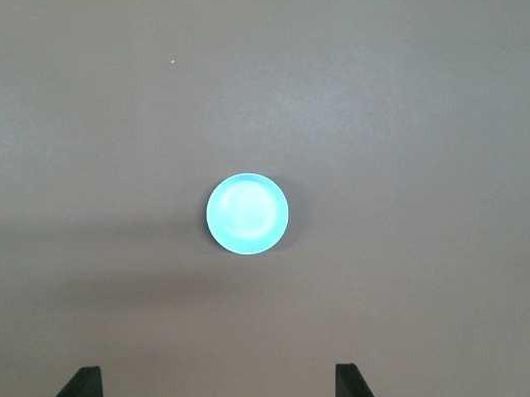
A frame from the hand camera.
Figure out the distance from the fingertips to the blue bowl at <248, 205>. ~445 millimeters.
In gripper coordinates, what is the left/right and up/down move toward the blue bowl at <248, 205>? Right by 19 millimeters; up by 41 millimeters.
